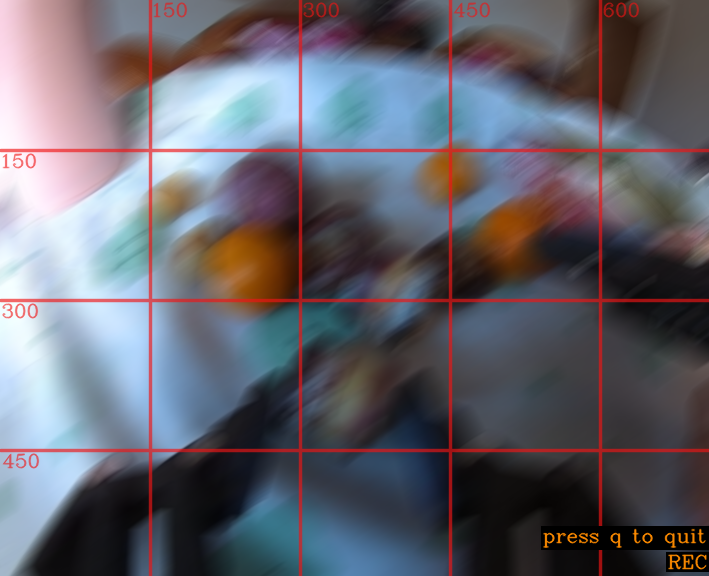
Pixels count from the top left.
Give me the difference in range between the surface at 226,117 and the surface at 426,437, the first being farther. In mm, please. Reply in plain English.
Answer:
The surface at 226,117 is more remote from the camera than the surface at 426,437 by 181 millimetres.
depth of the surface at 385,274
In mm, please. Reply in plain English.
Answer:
From where the picture was taken, the surface at 385,274 is about 129 millimetres away.
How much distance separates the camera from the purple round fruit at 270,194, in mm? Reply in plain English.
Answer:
The range from the camera to the purple round fruit at 270,194 is 147 millimetres.
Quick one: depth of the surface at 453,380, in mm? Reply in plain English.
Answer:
Seen from the camera, the surface at 453,380 lies at a depth of 132 millimetres.
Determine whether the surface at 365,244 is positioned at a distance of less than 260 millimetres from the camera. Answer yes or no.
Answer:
yes
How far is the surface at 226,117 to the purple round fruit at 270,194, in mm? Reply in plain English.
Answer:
Taking depth into account, the surface at 226,117 and the purple round fruit at 270,194 are 178 millimetres apart.
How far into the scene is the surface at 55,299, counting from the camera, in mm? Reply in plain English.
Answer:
The depth of the surface at 55,299 is 131 millimetres.
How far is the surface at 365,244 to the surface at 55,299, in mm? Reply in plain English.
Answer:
The real-world distance between the surface at 365,244 and the surface at 55,299 is approximately 170 millimetres.
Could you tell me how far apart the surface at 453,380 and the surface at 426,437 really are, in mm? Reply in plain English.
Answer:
The distance of the surface at 453,380 from the surface at 426,437 is about 55 millimetres.
